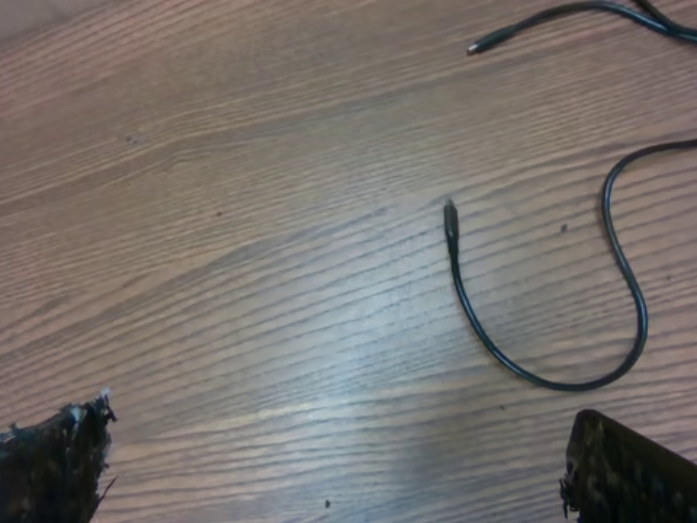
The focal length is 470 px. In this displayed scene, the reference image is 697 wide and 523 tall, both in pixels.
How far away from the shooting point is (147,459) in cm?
33.4

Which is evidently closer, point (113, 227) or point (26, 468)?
point (26, 468)

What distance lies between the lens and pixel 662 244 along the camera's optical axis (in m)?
0.31

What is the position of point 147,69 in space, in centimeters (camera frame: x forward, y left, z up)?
(39.9, 17.3, 16.5)

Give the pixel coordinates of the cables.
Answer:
(564, 385)

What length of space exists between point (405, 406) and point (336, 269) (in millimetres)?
106

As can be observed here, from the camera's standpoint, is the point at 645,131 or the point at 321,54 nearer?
the point at 645,131

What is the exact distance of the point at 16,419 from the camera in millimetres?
354

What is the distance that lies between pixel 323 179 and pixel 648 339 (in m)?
0.25

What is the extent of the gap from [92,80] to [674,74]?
1.518 feet

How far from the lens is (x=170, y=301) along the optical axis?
1.163 feet

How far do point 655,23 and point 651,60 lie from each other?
0.091 feet

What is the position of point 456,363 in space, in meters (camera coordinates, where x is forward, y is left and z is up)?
(0.317, -0.072, -0.069)

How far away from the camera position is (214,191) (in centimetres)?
36.7

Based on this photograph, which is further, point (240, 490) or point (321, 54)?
point (321, 54)

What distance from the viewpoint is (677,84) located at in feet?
1.09

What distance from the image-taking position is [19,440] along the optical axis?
0.07 m

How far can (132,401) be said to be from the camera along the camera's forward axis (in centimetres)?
34.4
